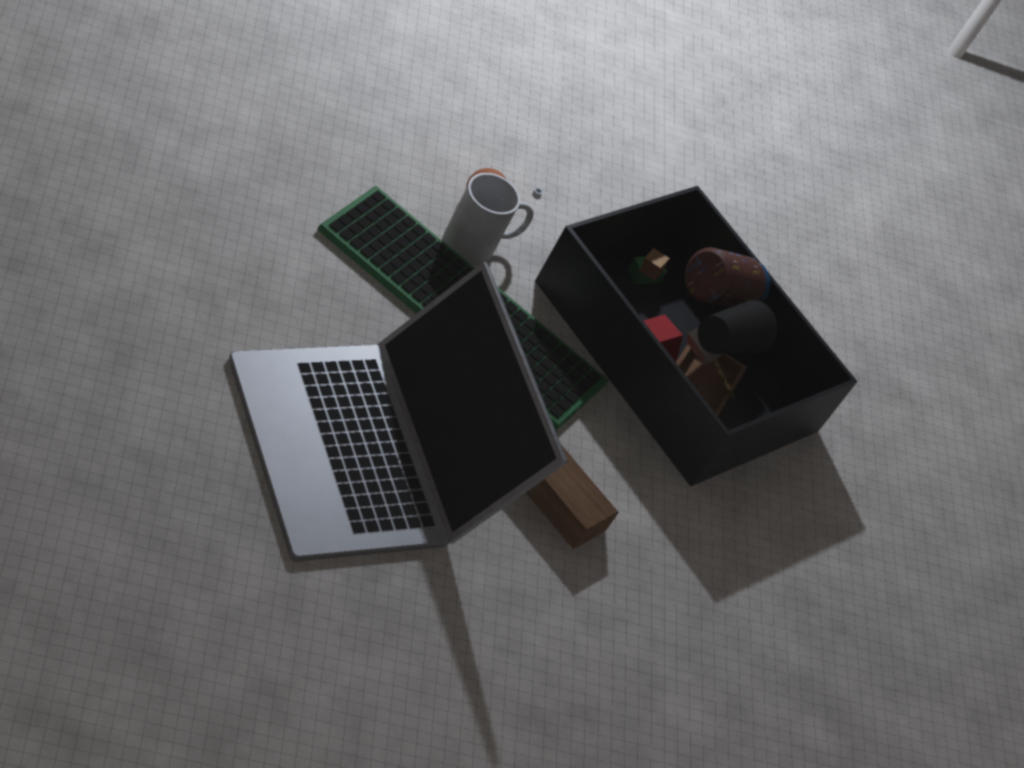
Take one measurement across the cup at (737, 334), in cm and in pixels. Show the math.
Physical size: about 6.7 cm
Opposite edges: (737, 305), (737, 353)
Size in the image = 353 - 305 = 48 px
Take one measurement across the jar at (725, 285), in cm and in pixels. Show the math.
Physical size: about 7.3 cm
Opposite edges: (721, 305), (733, 253)
Size in the image = sqrt((733 - 721)^2 + (305 - 253)^2) = 53 px
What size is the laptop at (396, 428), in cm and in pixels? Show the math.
Physical size: about 35.5 cm
Opposite edges: (264, 475), (534, 379)
Size in the image = sqrt((534 - 264)^2 + (475 - 379)^2) = 287 px
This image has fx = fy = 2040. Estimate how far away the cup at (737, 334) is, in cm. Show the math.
Distance = focal length * physical size / size in the image = 2040 * 6.7 / 48 = 284.8 cm
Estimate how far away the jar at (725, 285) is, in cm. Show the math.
Distance = focal length * physical size / size in the image = 2040 * 7.3 / 53 = 281.0 cm
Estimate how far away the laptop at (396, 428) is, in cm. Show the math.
Distance = focal length * physical size / size in the image = 2040 * 35.5 / 287 = 252.3 cm
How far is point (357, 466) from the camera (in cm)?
256.3
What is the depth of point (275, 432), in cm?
255.1
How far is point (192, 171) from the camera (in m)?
2.791
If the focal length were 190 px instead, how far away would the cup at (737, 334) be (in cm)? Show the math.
Distance = focal length * physical size / size in the image = 190 * 6.7 / 48 = 26.5 cm
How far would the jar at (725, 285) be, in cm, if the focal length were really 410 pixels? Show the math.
Distance = focal length * physical size / size in the image = 410 * 7.3 / 53 = 56.5 cm
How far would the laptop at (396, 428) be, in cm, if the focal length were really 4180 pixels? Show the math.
Distance = focal length * physical size / size in the image = 4180 * 35.5 / 287 = 517.0 cm
